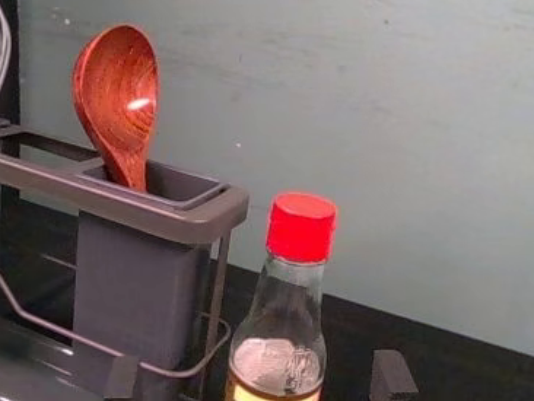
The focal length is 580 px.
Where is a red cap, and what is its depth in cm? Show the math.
Position in the image: (301, 228)
Endpoints: (296, 262), (306, 194)
Apparent size = √((306 − 296)² + (262 − 194)²) = 69 px
True size ≈ 3.2 cm
Depth = focal length × true size ÷ apparent size = 580 × 3.2 ÷ 69 = 26.9 cm
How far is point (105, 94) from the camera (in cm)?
29.6
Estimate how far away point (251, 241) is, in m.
0.91
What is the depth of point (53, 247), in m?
0.57
